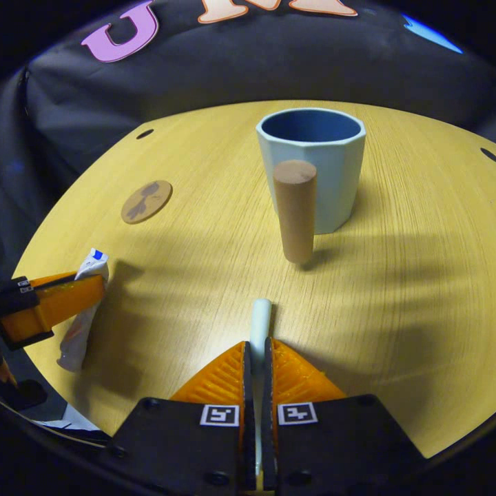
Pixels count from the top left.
Prompt: Quick one: is the wooden peg handle at <295, 207> under 0.8 centimetres wide? Answer yes or no.
Response: No.

Prompt: How far from the pale toothbrush at <260, 318> is the tube at <80, 323> (centimetres)? Digits only.
Response: 17.7

Prompt: The light blue cup at <337, 179> from the wooden peg handle at <295, 207>, distance (centimetres)? Digits only.
Response: 5.1

